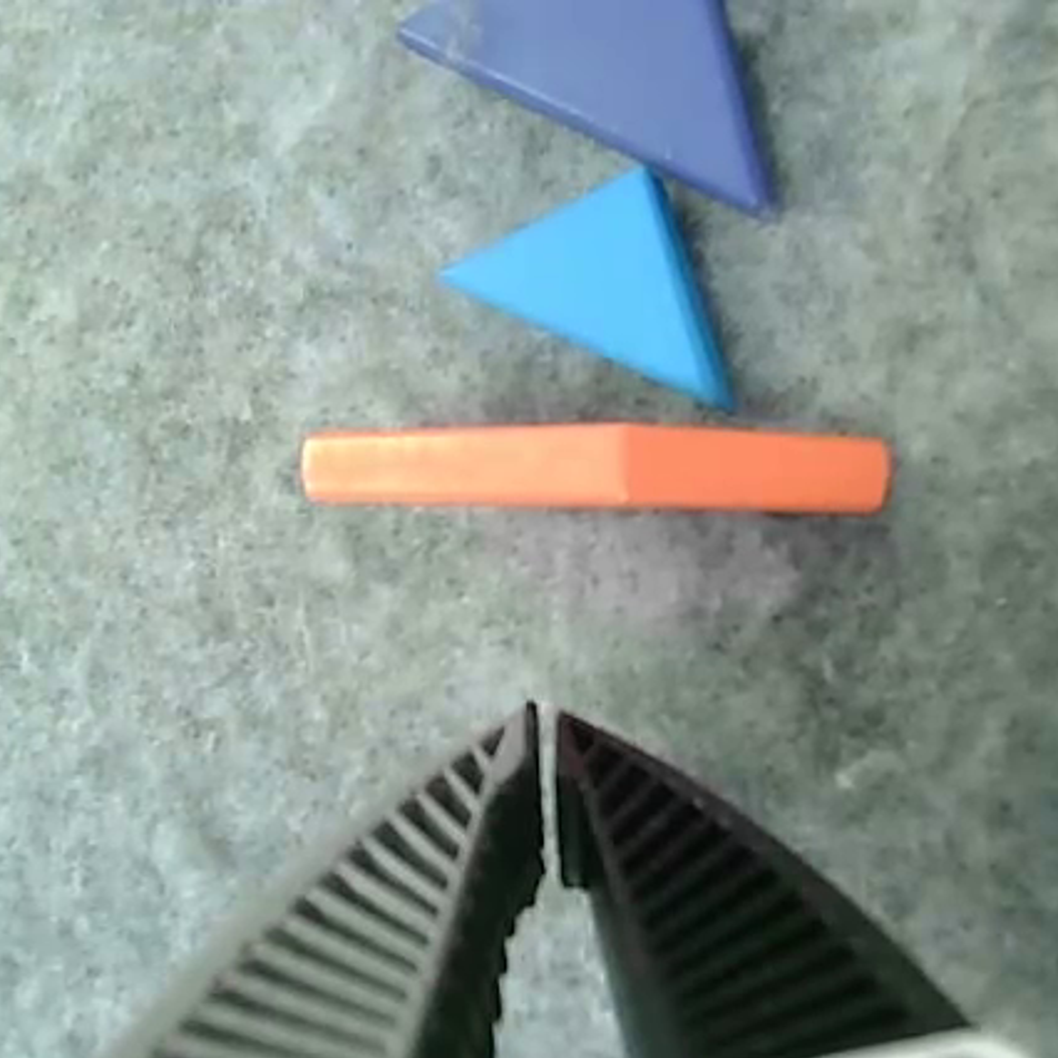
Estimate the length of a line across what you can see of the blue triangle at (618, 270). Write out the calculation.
Actual size ~ 2.6 cm
Edge pixels: (584, 346), (660, 181)
Size in pixels = sqrt((660 - 584)**2 + (346 - 181)**2) = 182 px
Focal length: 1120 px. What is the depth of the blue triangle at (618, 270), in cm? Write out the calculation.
Distance from the camera = focal length * actual size / size in pixels = 1120 * 2.6 / 182 = 16.0 cm
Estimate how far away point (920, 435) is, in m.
0.157
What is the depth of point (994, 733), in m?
0.152
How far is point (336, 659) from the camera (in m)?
0.191
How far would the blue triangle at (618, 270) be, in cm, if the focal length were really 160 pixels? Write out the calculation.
Distance from the camera = focal length * actual size / size in pixels = 160 * 2.6 / 182 = 2.3 cm
